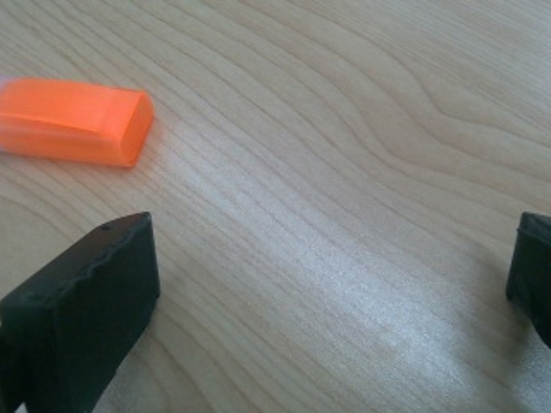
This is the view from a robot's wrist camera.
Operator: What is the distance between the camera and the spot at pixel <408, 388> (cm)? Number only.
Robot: 8.5
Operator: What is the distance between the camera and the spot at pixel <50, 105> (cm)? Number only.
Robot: 11.2
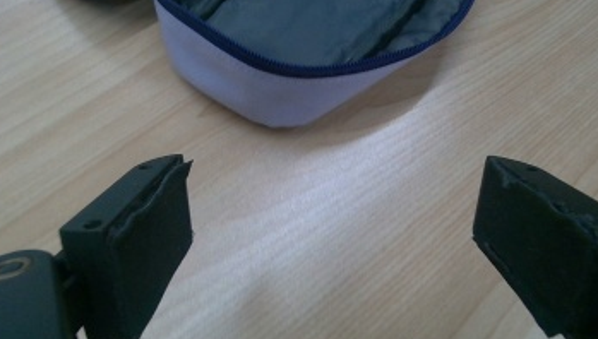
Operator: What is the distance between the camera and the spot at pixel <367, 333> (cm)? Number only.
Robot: 15.4
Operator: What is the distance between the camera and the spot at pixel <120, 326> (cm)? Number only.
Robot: 7.3
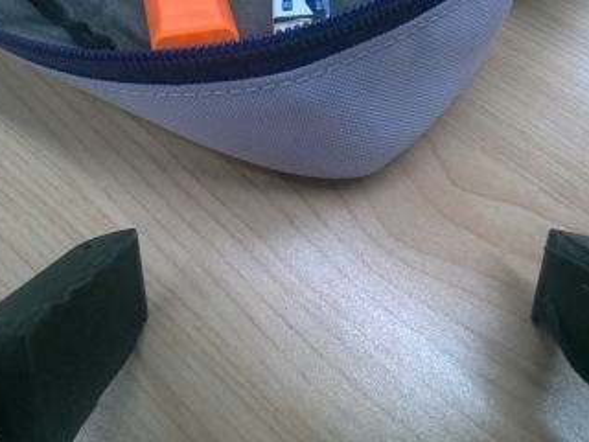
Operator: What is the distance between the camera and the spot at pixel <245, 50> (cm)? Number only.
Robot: 7.7
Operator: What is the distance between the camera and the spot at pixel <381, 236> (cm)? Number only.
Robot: 10.5
